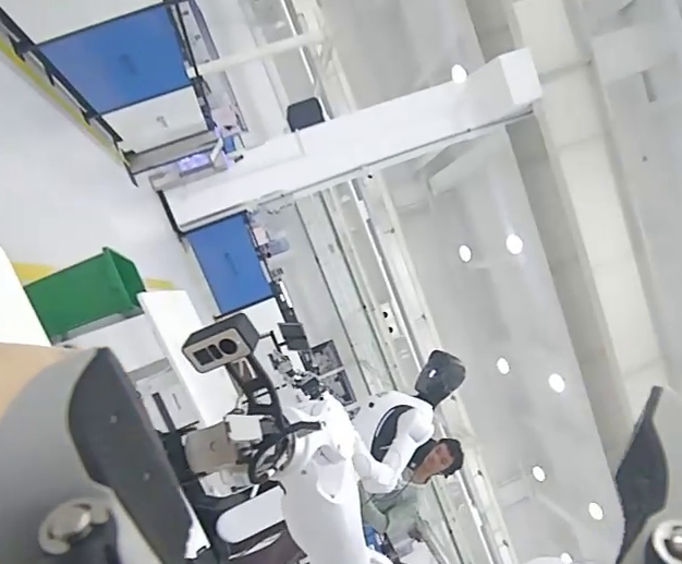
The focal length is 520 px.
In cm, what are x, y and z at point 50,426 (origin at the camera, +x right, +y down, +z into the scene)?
(-4.7, 2.3, 8.4)

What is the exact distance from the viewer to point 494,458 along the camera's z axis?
6.722 metres

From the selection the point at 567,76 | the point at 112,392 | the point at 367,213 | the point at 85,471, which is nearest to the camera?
the point at 85,471

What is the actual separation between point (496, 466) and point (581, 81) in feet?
15.445

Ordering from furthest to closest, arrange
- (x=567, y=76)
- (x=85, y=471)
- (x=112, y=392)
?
(x=567, y=76)
(x=112, y=392)
(x=85, y=471)

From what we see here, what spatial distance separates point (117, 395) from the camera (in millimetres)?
104

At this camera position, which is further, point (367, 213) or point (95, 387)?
point (367, 213)

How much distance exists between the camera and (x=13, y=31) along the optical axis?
3.658 m

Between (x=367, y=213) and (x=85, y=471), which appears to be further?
(x=367, y=213)

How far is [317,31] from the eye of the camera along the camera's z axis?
21.510ft

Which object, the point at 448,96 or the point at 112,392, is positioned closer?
the point at 112,392

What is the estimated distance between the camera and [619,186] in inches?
204.95

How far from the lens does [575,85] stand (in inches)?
202.86

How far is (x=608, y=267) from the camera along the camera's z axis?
5.198 meters

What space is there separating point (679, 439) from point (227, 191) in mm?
6561

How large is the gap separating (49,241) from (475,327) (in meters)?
5.350

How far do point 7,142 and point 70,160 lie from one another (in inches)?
38.79

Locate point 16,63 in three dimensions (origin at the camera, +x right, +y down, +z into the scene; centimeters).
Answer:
(-209.8, -140.1, 368.2)

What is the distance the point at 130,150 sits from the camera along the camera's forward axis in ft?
19.852

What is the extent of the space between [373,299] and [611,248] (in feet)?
10.144

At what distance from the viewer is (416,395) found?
2.329 m

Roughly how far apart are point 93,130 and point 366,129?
2727 mm

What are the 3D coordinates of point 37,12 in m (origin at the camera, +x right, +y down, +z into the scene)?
(-1.901, -1.675, 3.585)
